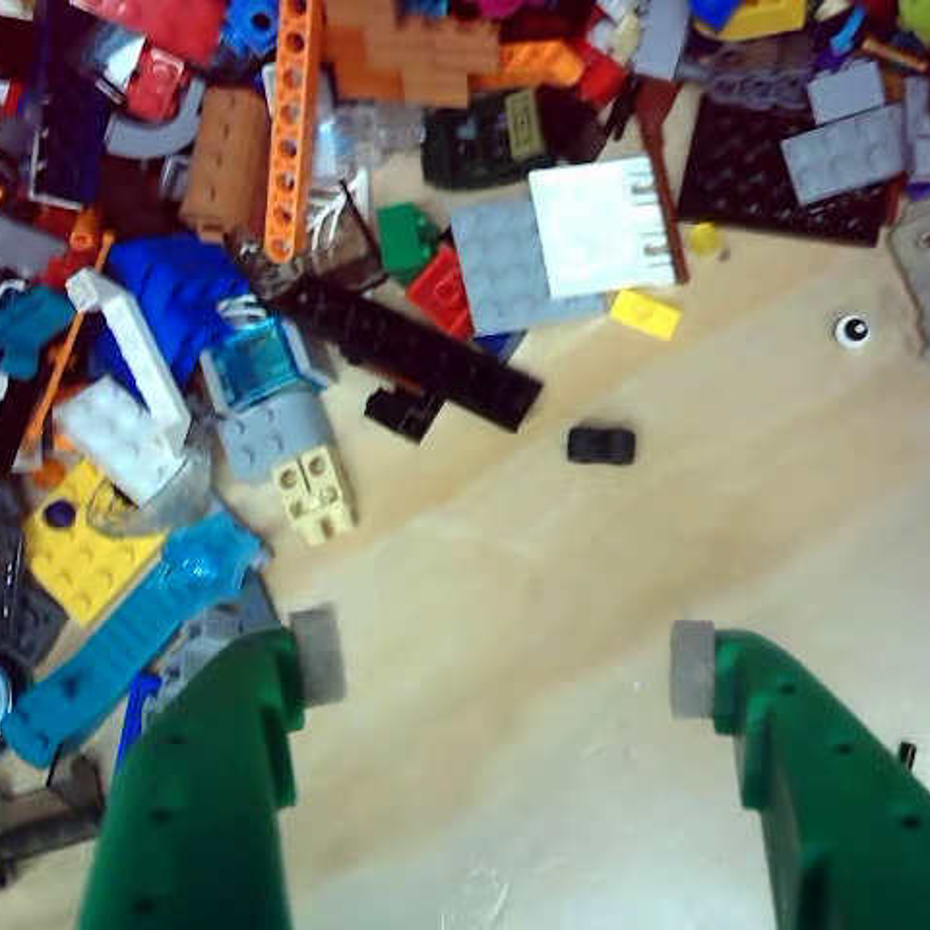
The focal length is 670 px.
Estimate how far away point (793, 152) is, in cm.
20.9
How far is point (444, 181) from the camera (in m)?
0.224
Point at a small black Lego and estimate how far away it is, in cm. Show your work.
Position in the image: (599, 442)
Opposite edges: (566, 442), (636, 446)
Apparent size = sqrt((636 - 566)**2 + (446 - 442)**2) = 70 px
Actual size ~ 2.3 cm
Distance = focal length * actual size / apparent size = 670 * 2.3 / 70 = 22.0 cm
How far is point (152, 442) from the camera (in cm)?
22.7
